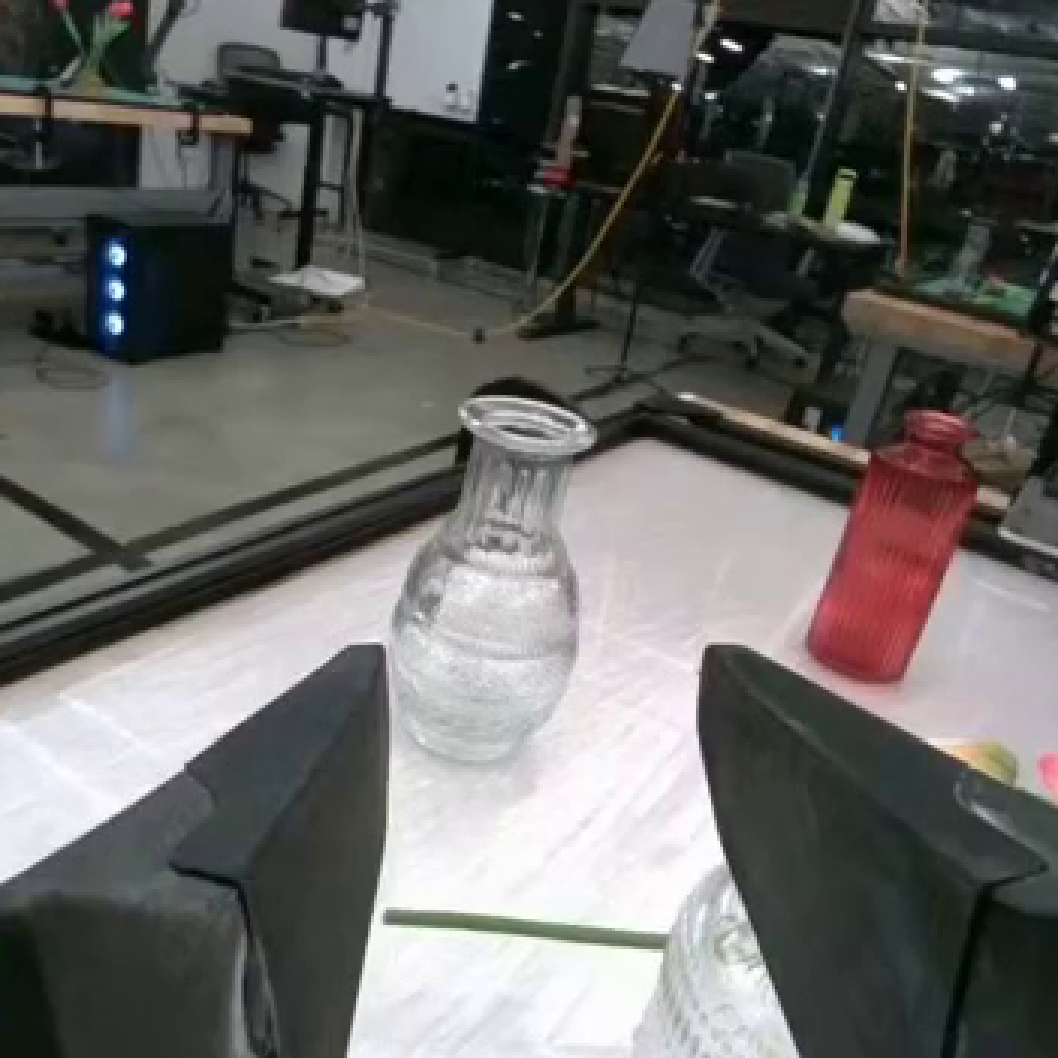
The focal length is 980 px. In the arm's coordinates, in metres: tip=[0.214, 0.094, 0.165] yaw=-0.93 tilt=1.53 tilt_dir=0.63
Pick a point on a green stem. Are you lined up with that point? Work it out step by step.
Green stem: pixel (423, 920)
Where the gripper would land if it went straight down: below the image
Error right in the image ≈ 0.010 m
Error up in the image ≈ 0.139 m
Image right, in the arm's axes = (cos(yaw), sin(yaw)) = (cos(-0.93), sin(-0.93)) = (0.598, -0.802)
Image up, in the arm's axes = (-sin(yaw), cos(yaw)) = (0.802, 0.598)
Move = error right · image right + error up · image up = 0.010 · (0.598, -0.802) + 0.139 · (0.802, 0.598) = (0.117, 0.075) m
Target = tip + move = (0.214, 0.094) + (0.117, 0.075) = (0.331, 0.169) m
Length of the move = √(0.117² + 0.075²) = 0.139 m
Lined up (within 0.02 m)? 0.139 ≥ 0.02, so no
